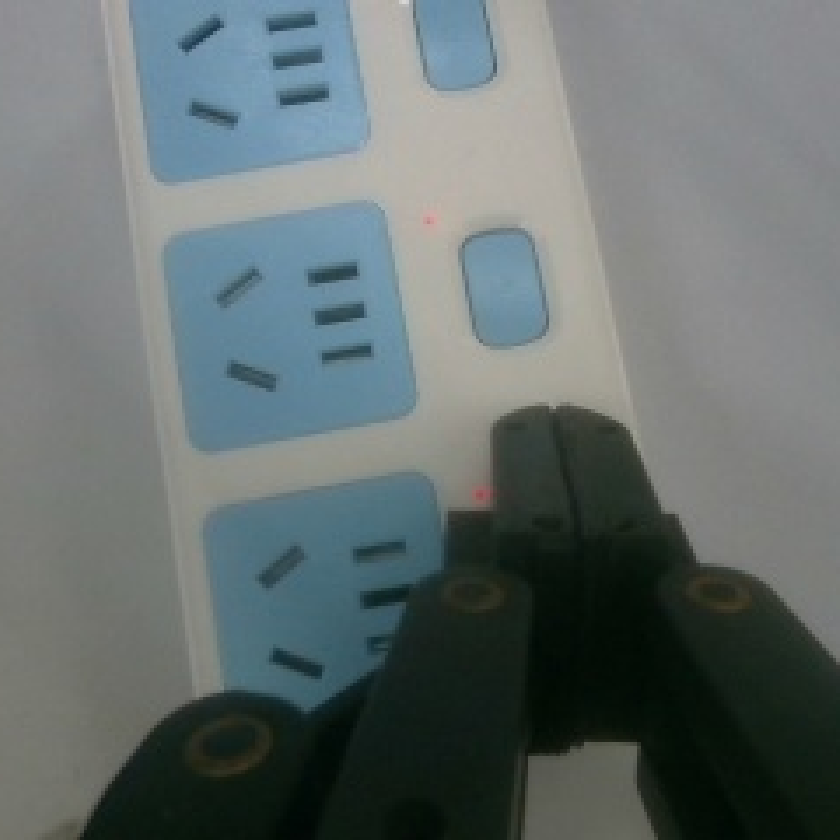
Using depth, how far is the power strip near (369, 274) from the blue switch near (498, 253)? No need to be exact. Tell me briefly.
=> Estimated: 2cm.
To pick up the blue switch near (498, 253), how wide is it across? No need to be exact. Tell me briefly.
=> Close to 1cm.
